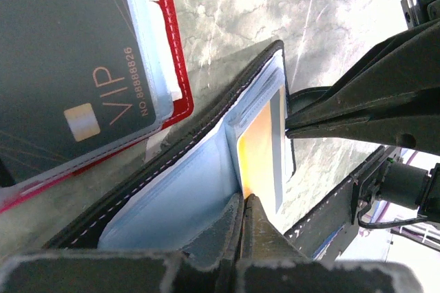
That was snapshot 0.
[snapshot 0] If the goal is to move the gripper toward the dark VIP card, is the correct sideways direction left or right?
left

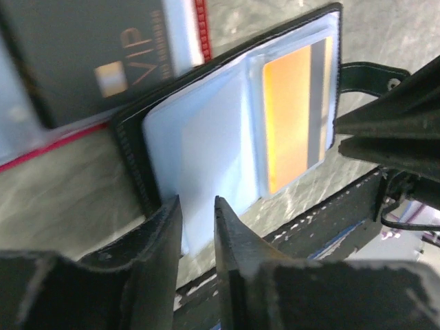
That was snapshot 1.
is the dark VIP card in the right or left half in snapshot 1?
left

